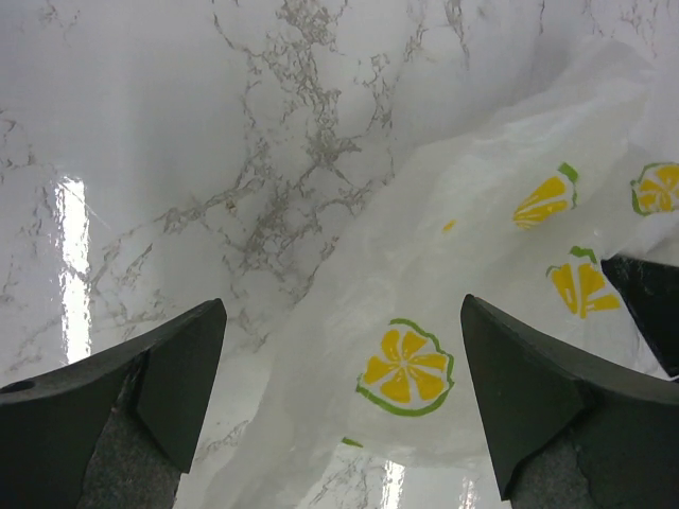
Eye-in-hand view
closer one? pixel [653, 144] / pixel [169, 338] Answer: Pixel [169, 338]
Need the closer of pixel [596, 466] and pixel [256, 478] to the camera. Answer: Pixel [596, 466]
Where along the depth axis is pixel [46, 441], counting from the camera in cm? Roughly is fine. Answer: 6 centimeters
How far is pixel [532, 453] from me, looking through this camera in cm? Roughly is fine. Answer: 9 centimeters
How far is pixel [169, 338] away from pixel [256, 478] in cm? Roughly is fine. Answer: 20 centimeters
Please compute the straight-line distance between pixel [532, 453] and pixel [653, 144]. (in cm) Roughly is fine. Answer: 37 centimeters
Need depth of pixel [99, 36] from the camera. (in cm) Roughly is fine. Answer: 19 centimeters
